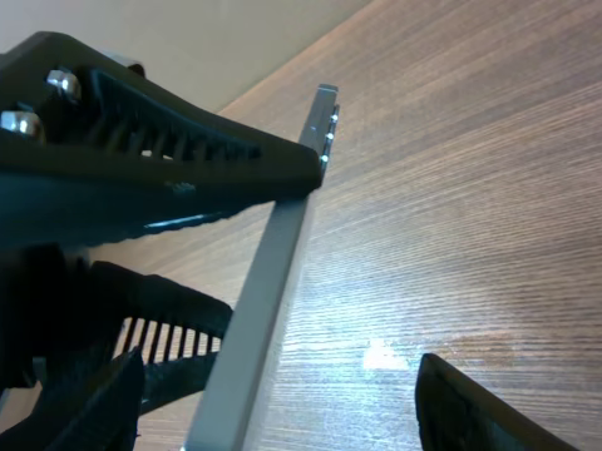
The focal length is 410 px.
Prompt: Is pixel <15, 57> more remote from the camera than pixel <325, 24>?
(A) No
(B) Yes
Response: A

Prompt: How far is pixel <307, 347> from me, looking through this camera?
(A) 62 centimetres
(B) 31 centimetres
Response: B

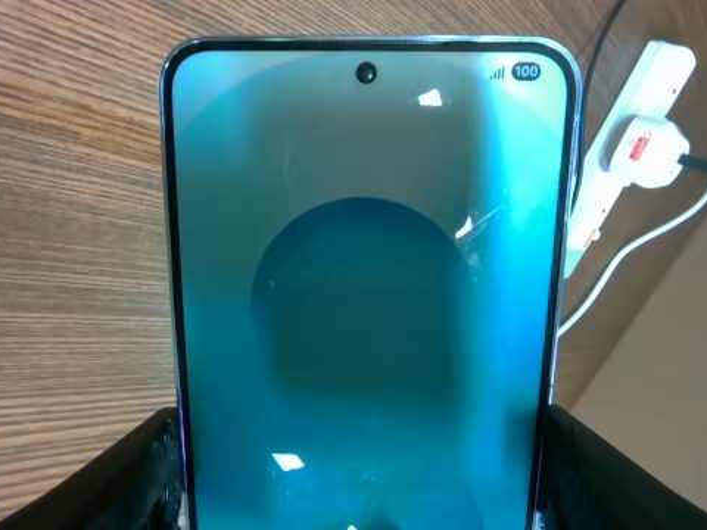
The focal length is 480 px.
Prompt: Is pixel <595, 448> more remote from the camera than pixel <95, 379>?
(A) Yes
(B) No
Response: B

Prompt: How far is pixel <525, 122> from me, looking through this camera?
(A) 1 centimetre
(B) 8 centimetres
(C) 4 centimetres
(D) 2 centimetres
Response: B

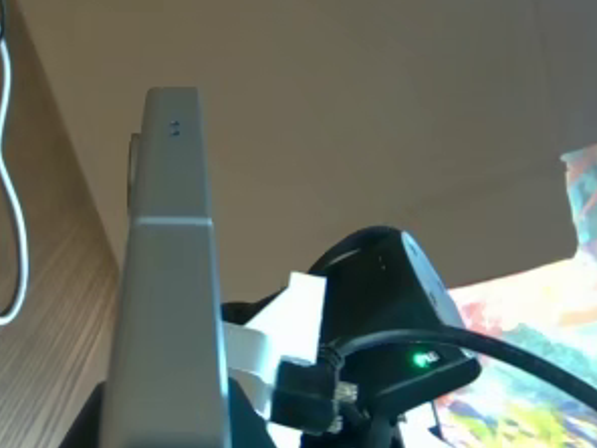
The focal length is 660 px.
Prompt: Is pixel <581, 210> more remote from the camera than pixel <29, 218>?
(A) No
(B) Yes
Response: B

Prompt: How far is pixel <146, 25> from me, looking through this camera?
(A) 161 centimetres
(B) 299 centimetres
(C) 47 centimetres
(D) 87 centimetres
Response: D

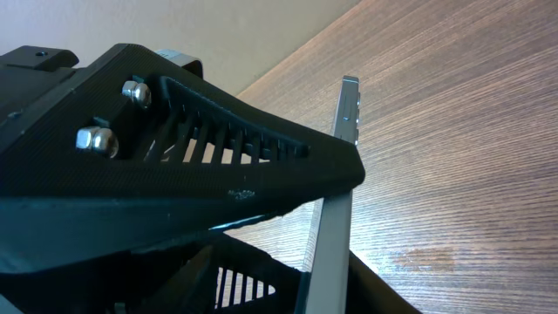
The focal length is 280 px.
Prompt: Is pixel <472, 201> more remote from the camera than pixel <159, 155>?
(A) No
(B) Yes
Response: B

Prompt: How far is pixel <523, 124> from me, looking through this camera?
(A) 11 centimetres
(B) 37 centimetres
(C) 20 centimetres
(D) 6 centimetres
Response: C

